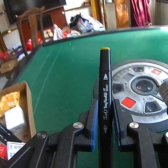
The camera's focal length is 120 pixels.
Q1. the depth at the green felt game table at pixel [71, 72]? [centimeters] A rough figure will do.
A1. 35 cm

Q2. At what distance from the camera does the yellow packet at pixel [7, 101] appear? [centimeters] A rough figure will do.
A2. 25 cm

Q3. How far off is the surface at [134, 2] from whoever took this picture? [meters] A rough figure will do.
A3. 0.88 m

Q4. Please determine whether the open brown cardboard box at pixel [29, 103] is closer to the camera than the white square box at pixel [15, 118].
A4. no

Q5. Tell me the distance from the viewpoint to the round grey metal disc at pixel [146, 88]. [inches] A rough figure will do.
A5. 9 in

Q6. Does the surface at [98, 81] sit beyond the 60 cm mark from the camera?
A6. no

